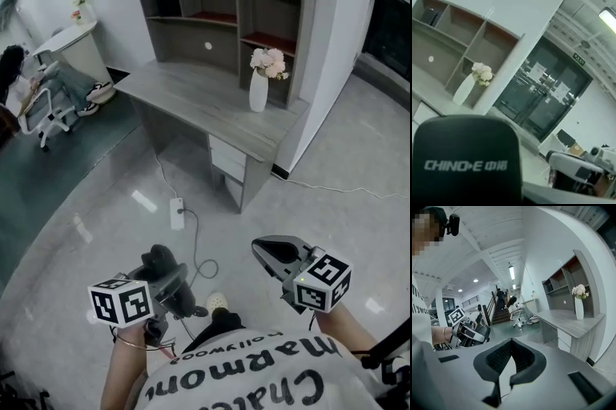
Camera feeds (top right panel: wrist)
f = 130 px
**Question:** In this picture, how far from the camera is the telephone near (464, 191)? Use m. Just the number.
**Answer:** 0.06

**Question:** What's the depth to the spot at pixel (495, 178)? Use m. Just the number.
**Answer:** 0.07

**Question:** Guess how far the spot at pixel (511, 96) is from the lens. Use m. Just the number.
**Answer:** 3.82

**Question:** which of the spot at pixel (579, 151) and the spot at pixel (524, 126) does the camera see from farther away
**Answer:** spot at pixel (524, 126)

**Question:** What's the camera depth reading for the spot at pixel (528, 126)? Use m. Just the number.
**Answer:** 4.00

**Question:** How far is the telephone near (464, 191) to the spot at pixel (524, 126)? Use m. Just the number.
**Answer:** 4.01

